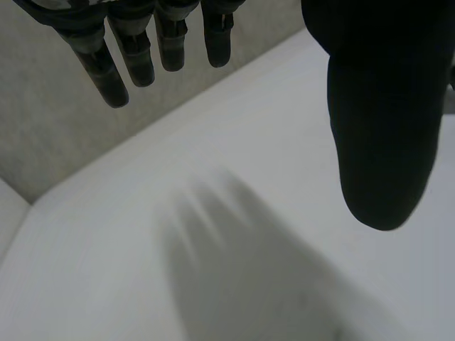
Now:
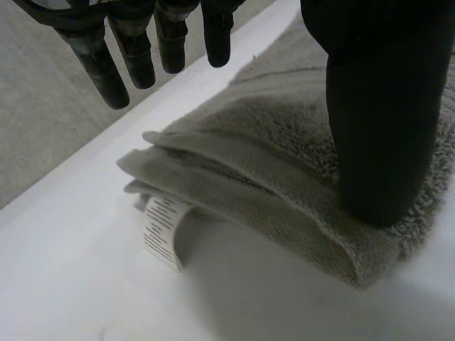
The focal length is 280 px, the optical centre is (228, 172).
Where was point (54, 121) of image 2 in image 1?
[203, 54]
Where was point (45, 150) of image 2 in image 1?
[191, 79]
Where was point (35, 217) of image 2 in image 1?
[190, 129]
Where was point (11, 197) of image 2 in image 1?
[162, 114]
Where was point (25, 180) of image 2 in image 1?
[173, 102]
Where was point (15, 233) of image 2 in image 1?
[175, 139]
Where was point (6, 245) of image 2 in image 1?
[170, 146]
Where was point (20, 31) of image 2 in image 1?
out of view
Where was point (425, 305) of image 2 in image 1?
out of view
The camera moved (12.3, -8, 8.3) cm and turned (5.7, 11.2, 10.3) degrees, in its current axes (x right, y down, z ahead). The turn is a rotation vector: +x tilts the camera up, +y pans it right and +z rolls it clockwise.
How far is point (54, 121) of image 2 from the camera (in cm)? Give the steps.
In image 1: (203, 54)
Lens distortion: small
Corrected for the turn = (203, 54) rotated by (-5.7, -11.2, -10.3) degrees = (130, 92)
Disparity in x = 130 - 54 = 76 px
Pixels from centre = 130 - 228 = -98 px
Depth = (focal length × move right - pixels from centre × move ahead) / disparity = (280 × 12.3 - (-98) × 8.3) / 76 = (3444 - (-813.4)) / 76 = 4257.4 / 76 = 56.0 cm
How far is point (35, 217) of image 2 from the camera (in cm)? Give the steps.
In image 1: (190, 129)
Lens distortion: small
Corrected for the turn = (190, 129) rotated by (-5.7, -11.2, -10.3) degrees = (128, 169)
Disparity in x = 128 - 35 = 93 px
Pixels from centre = 128 - 228 = -100 px
Depth = (focal length × move right - pixels from centre × move ahead) / disparity = (280 × 12.3 - (-100) × 8.3) / 93 = (3444 - (-830)) / 93 = 4274 / 93 = 46.0 cm
